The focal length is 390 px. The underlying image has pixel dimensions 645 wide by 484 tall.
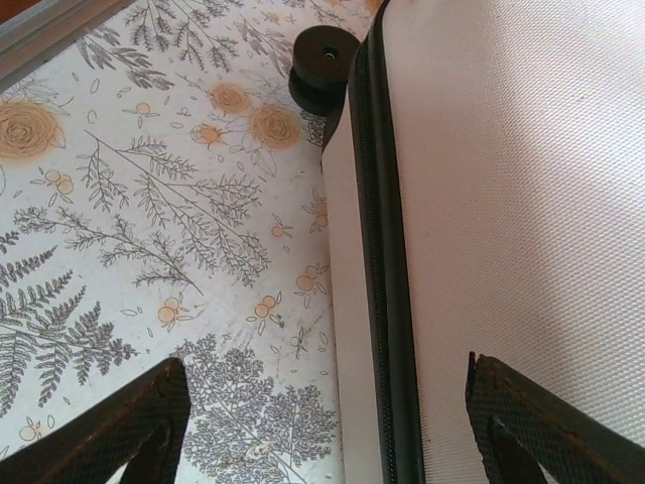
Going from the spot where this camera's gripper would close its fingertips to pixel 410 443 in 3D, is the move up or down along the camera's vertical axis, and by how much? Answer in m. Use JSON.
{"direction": "down", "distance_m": 0.049}

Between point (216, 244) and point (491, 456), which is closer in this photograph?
point (491, 456)

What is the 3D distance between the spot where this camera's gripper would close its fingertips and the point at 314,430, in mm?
187

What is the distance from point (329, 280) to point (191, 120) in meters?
0.157

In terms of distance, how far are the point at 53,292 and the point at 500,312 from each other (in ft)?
0.793

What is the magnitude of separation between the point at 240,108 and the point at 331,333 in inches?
7.33

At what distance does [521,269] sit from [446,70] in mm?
86

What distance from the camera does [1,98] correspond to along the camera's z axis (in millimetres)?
253

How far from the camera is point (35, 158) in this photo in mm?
249

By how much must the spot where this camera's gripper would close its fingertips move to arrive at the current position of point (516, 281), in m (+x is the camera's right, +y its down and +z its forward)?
(0.059, -0.020, 0.026)

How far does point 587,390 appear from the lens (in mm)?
105

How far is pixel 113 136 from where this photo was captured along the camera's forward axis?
10.61 inches

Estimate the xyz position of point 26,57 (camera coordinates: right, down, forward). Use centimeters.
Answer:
(-20.3, -12.5, 26.6)

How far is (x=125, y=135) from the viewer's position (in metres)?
0.273

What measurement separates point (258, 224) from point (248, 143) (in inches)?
2.58

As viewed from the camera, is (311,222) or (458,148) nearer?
(458,148)

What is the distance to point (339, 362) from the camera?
258mm

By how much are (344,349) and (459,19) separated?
0.600 ft

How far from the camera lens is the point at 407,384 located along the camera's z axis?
0.161 meters

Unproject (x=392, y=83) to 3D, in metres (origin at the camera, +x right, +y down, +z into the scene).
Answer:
(0.034, -0.078, 0.194)

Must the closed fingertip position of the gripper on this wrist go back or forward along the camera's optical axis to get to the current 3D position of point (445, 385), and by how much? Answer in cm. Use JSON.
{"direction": "forward", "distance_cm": 5.1}

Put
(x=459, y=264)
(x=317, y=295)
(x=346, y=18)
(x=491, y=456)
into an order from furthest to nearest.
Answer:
1. (x=346, y=18)
2. (x=317, y=295)
3. (x=459, y=264)
4. (x=491, y=456)

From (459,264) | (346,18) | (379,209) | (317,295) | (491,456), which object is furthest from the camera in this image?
(346,18)

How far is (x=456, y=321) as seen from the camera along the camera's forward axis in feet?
0.470

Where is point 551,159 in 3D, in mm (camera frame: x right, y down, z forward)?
(68, -24, 116)

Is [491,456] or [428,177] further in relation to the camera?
[428,177]

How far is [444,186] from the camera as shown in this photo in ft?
0.502
